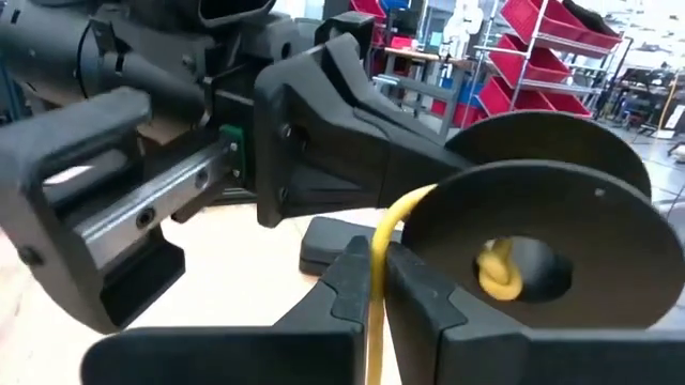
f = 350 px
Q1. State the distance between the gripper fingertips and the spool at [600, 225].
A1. About 0.059m.

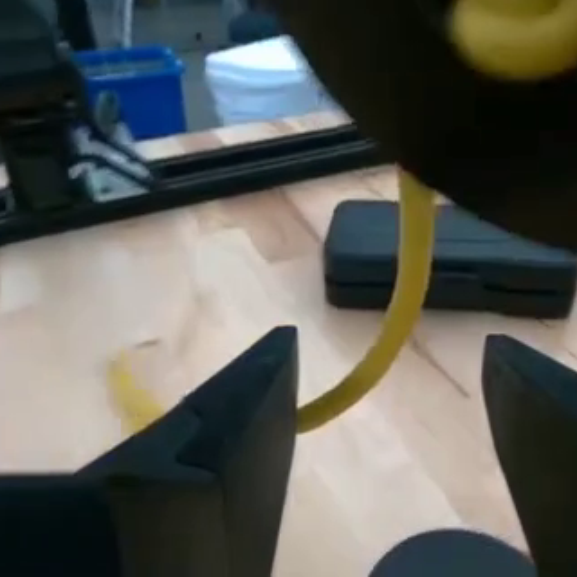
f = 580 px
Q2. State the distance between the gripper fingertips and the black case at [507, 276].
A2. About 0.254m.

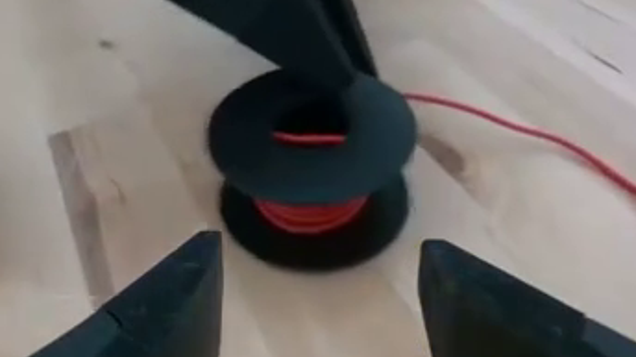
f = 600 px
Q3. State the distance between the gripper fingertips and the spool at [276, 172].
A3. About 0.071m.

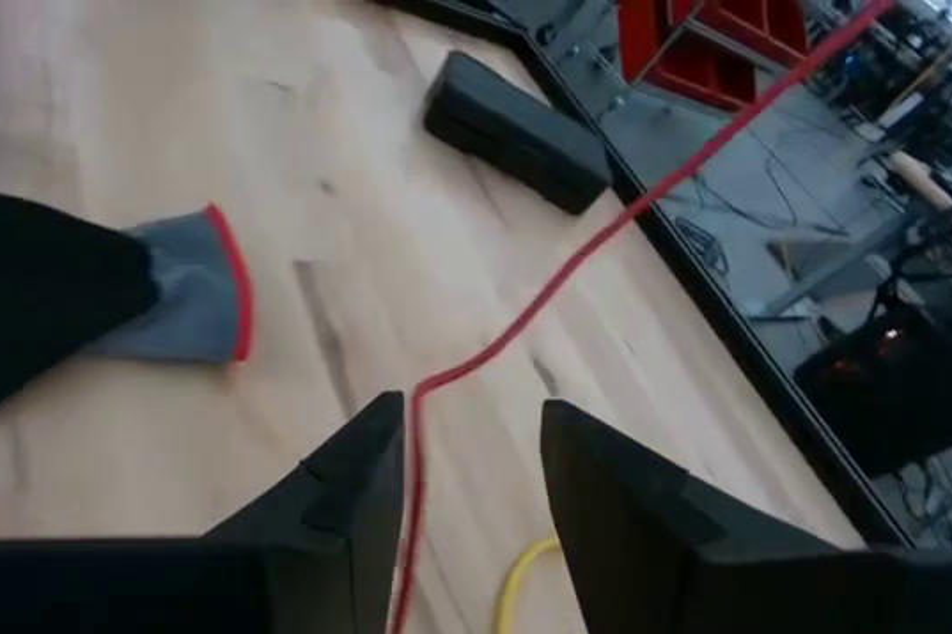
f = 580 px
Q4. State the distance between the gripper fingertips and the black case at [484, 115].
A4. About 0.364m.

